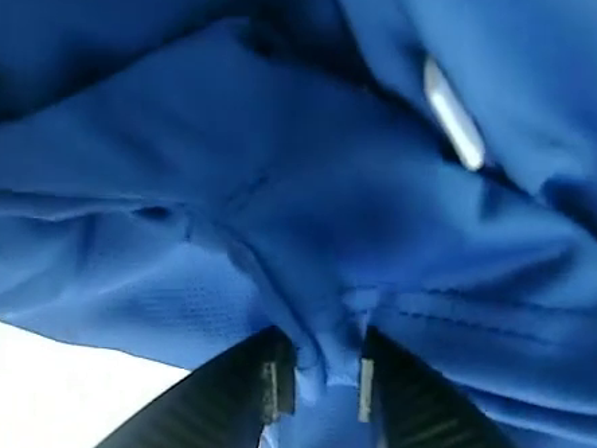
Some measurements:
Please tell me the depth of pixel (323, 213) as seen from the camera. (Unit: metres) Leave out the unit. 0.123
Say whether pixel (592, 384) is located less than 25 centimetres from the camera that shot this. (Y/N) Y
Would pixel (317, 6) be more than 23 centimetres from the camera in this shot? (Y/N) N
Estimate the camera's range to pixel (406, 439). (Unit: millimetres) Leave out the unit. 97
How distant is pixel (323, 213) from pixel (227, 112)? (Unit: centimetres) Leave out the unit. 2.7
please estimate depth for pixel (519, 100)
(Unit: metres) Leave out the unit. 0.110
